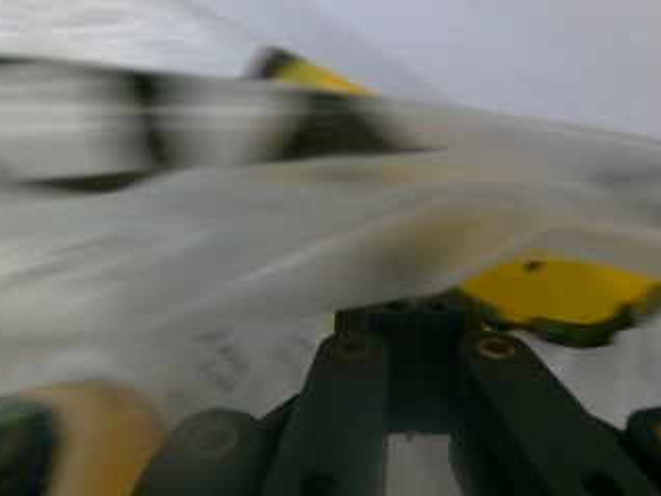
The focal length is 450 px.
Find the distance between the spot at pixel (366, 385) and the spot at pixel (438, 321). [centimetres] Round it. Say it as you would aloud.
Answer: two centimetres
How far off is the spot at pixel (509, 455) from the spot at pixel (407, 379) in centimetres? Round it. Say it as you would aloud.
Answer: three centimetres
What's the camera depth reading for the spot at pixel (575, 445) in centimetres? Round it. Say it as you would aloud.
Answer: five centimetres
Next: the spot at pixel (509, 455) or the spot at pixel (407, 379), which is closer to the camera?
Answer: the spot at pixel (509, 455)
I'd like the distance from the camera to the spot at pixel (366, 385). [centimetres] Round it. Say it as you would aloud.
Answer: six centimetres
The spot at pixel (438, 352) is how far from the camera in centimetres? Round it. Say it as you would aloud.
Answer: eight centimetres
